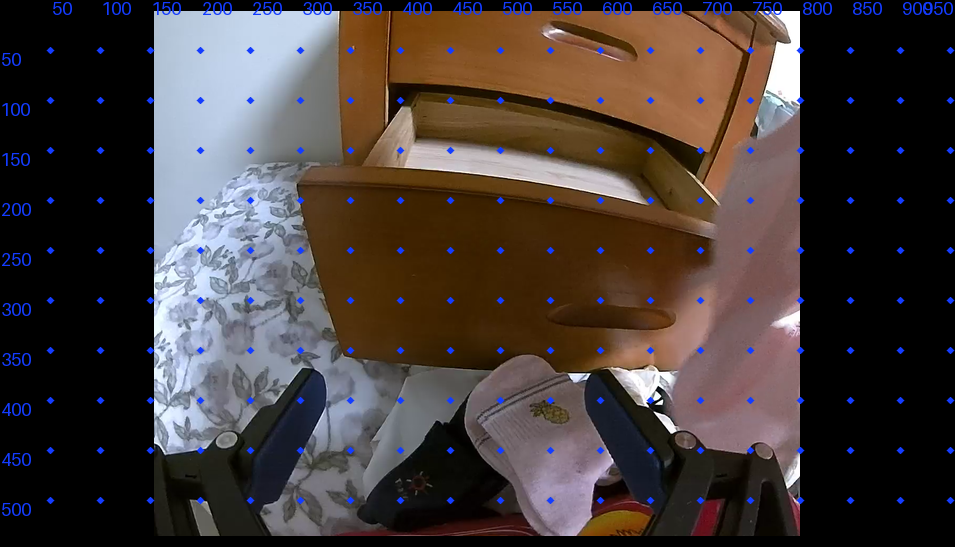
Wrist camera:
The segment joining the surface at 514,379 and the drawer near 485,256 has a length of 9.1 cm.
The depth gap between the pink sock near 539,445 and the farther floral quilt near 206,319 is 17.8 cm.
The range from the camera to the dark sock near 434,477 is 20.0 cm.
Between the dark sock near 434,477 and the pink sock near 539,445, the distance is 9.5 cm.
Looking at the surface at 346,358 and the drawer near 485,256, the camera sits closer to the drawer near 485,256.
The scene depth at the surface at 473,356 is 22.2 cm.
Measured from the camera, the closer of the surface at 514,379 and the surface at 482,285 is the surface at 482,285.
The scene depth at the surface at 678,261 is 16.2 cm.
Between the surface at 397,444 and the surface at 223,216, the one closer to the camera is the surface at 397,444.
